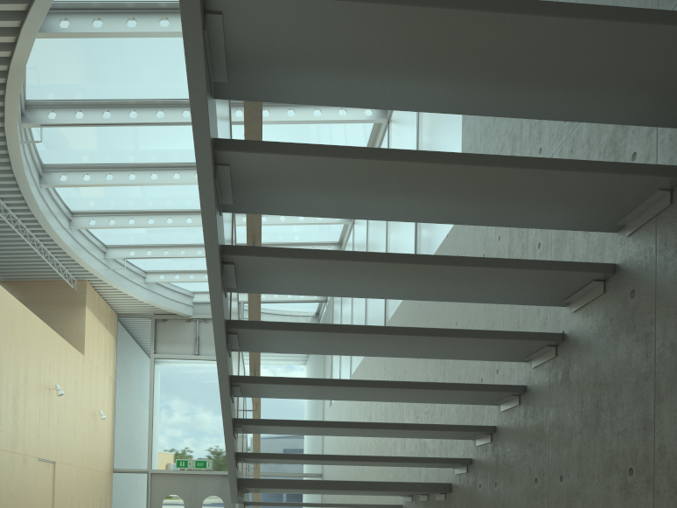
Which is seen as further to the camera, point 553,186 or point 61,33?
point 61,33

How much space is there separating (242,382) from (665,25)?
91.1 inches

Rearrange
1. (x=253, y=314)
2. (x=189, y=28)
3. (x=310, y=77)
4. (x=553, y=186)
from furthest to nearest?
(x=253, y=314)
(x=553, y=186)
(x=310, y=77)
(x=189, y=28)

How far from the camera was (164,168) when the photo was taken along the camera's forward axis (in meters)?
10.9

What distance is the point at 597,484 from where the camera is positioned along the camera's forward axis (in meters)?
2.87

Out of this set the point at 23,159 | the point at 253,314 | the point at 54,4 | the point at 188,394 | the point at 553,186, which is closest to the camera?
the point at 553,186

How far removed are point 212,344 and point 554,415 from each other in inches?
565

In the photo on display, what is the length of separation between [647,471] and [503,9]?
152 cm

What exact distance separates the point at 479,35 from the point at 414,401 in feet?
7.82

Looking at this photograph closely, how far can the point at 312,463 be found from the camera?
4889mm

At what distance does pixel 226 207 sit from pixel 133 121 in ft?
22.3

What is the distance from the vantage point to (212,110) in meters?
2.42

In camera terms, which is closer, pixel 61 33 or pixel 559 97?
pixel 559 97

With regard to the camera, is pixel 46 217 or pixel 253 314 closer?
pixel 253 314

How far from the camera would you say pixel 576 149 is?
3.58 metres

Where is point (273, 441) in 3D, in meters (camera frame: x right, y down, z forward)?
(-1.48, 4.13, 16.52)

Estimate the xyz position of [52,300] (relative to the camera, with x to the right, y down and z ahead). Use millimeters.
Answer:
(-5314, 828, 14095)

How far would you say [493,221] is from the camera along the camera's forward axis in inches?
117

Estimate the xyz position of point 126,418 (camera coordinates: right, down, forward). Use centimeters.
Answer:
(-478, 355, 1637)

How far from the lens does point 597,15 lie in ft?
7.07

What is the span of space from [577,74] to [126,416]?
15.5 metres

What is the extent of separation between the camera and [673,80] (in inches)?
94.3

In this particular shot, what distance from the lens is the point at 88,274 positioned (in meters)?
14.0
